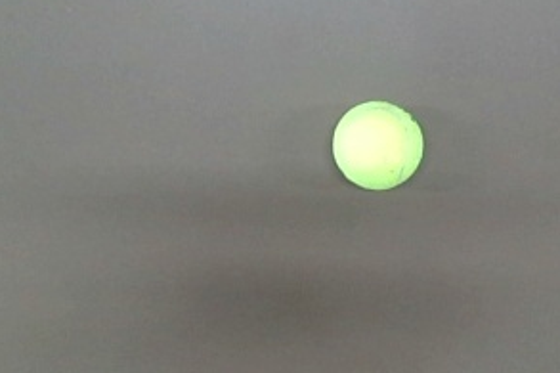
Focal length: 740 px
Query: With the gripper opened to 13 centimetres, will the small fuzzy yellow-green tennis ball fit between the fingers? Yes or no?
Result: Yes.
